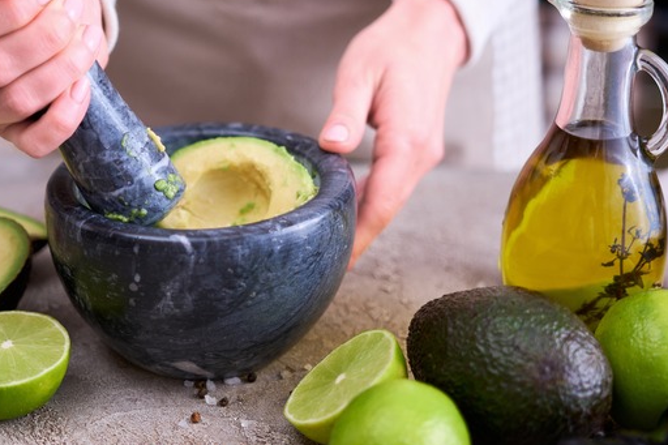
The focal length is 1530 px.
Q: What distance separates the surface at (18, 17) from the camera, in inches?
A: 24.1 inches.
Q: What distance separates the glass oil bottle from the camera, in inches?
A: 26.3 inches.
Q: What distance separates the marbled mortar bowl from the camera, in inches?
A: 25.0 inches.
Q: What distance separates the stone pestle from the camera, in inches?
A: 26.2 inches.
Q: What distance separates the whole green lime at (662, 352) from the camera, in inches?
A: 24.4 inches.
